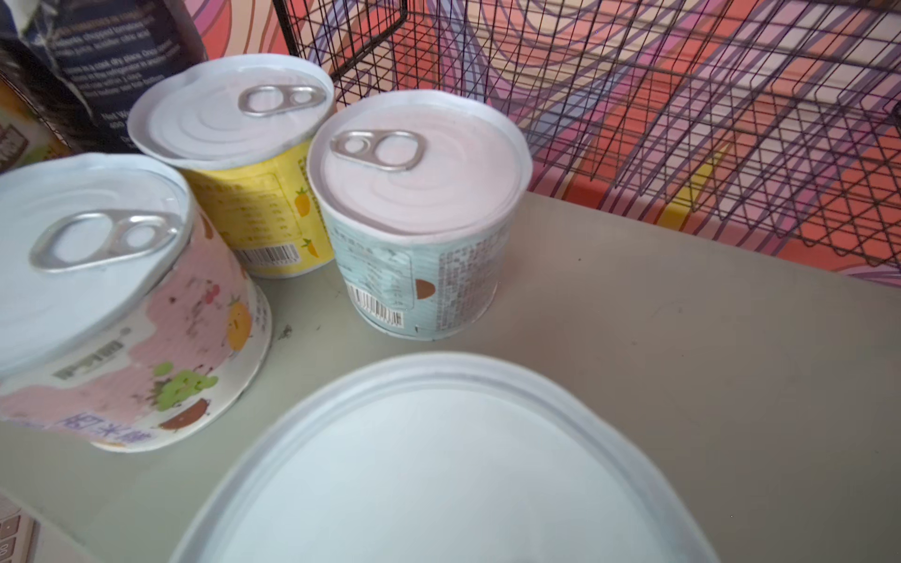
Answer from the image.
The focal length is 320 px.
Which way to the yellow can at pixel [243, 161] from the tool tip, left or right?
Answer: My answer: left.
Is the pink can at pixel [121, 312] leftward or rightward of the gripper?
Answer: Should be left.
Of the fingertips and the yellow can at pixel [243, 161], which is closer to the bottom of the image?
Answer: The fingertips are nearer the bottom of the image than the yellow can at pixel [243, 161].
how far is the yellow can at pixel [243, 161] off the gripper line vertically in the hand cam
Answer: Offset is 73 millimeters up.
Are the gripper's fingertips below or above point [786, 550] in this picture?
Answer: The gripper's fingertips appear above point [786, 550] in the picture.
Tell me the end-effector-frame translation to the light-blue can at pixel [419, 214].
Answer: 2 millimeters left, 61 millimeters up and 32 millimeters forward in the gripper frame.
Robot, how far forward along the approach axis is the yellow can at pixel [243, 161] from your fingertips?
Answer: 51 millimeters forward.
